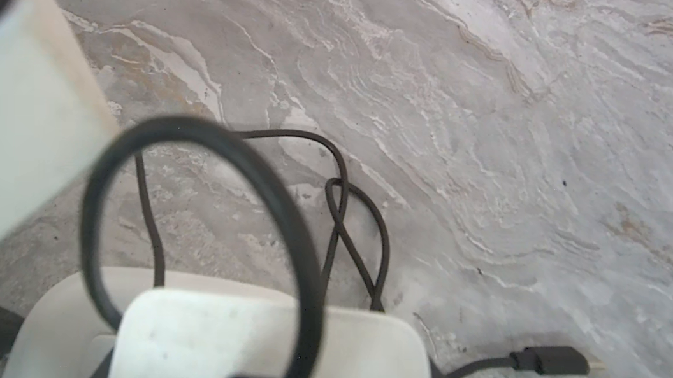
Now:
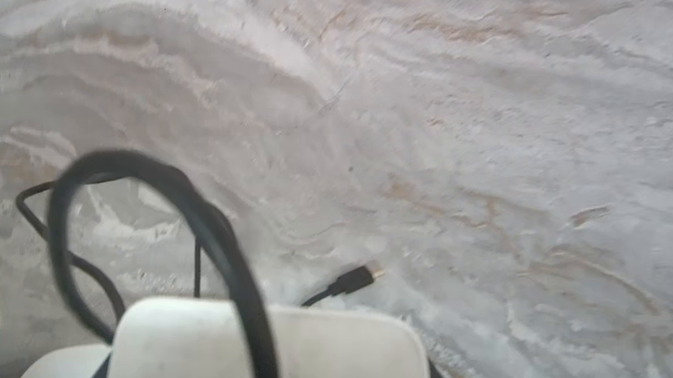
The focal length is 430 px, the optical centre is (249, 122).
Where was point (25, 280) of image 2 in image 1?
[122, 206]
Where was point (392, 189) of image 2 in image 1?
[620, 224]
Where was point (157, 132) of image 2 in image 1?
[311, 71]
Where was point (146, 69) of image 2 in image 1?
out of view
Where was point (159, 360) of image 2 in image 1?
moved
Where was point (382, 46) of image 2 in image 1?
[609, 41]
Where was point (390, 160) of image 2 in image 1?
[618, 185]
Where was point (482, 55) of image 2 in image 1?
out of view
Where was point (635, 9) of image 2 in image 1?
out of view
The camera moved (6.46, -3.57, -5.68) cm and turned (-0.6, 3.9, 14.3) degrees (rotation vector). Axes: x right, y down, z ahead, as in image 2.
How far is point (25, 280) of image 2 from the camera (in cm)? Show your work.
Match in image 1: (122, 206)
Lens distortion: small, but non-square pixels can throw off triangulation
Depth by eye ≈ 22.6 cm
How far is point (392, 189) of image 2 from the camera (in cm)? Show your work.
Match in image 1: (620, 224)
Lens distortion: small
Without the rotation = (620, 224) rotated by (0.6, -3.9, -14.3) degrees = (584, 128)
Shift in x = 584 − 392 = 192 px
Pixels from centre = 584 − 249 = 335 px
Depth = (focal length × move right − pixels from centre × move ahead) ÷ shift = (430 × 6.46 − 335 × (-5.68)) ÷ 192 = (2777.8 − (-1902.8)) ÷ 192 = 4680.6 ÷ 192 = 24.4 cm
